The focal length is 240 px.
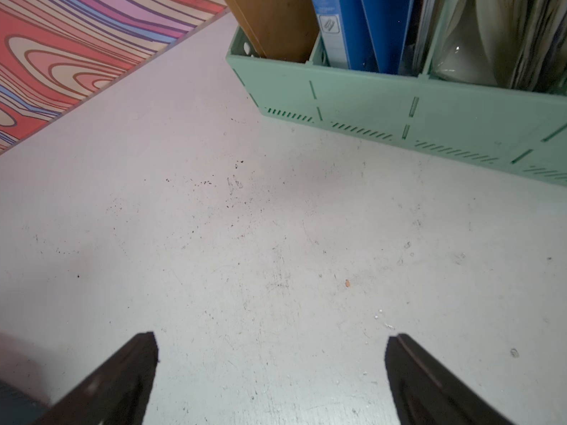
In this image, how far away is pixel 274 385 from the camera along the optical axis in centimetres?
24.0

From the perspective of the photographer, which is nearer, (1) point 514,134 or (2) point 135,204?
(1) point 514,134

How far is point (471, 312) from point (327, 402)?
5.76 inches

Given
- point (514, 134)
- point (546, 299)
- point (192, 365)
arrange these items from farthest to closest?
1. point (192, 365)
2. point (546, 299)
3. point (514, 134)

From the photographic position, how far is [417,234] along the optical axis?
0.229 m

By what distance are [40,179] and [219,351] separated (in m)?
0.453

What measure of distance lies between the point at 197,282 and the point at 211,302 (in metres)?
0.030

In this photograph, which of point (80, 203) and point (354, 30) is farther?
point (80, 203)

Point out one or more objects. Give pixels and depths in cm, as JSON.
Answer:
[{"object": "mint-green file organiser", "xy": [427, 109], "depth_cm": 17.3}]

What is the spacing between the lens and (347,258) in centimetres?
24.1

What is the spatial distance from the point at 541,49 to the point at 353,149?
141mm

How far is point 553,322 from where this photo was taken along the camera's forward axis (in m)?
0.190

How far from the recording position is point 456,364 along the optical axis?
202 mm

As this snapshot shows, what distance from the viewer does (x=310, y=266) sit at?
0.250 metres

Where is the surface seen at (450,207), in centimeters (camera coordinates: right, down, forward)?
(15.4, -0.4, 22.4)

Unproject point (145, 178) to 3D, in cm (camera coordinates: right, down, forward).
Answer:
(-20.2, -4.6, 34.9)

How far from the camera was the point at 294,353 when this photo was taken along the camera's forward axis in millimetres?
239

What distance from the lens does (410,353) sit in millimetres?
87
